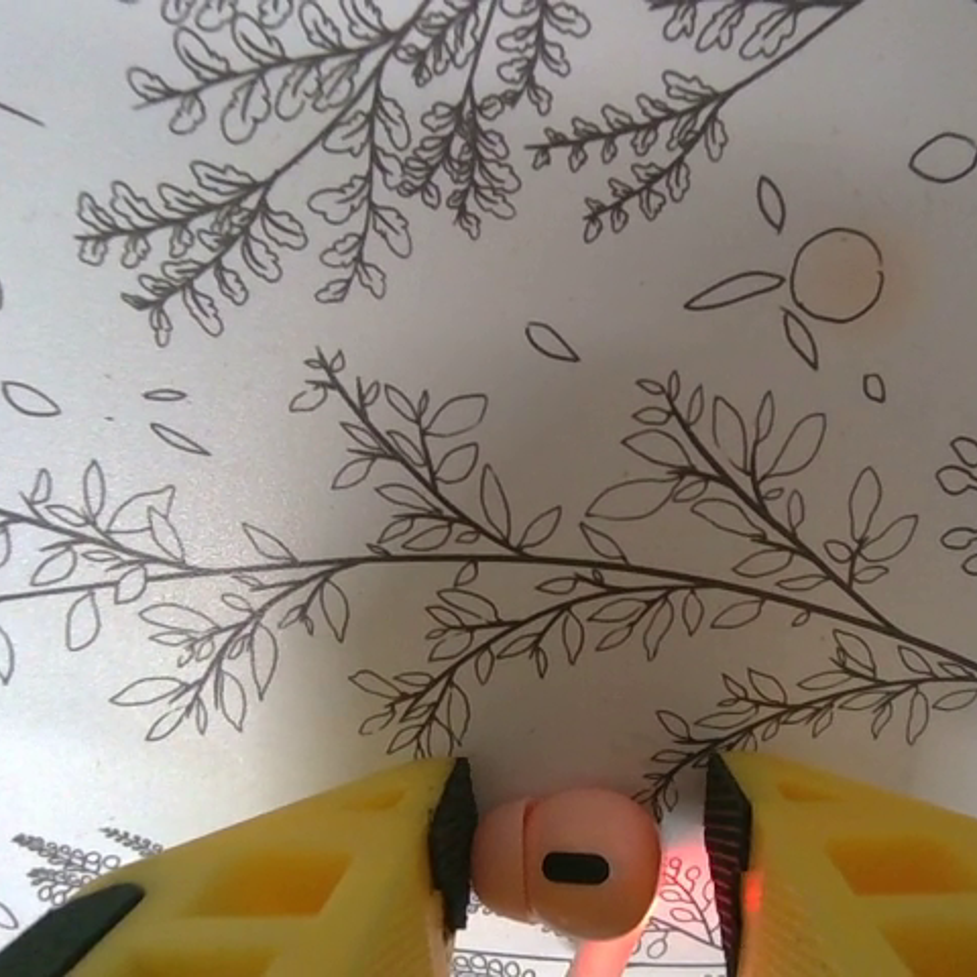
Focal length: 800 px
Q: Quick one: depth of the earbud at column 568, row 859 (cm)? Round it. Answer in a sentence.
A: The distance between the camera and the earbud at column 568, row 859 comes out to 8 cm.
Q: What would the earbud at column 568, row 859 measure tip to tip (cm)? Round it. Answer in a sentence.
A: The estimated length of the earbud at column 568, row 859 is 2 cm.
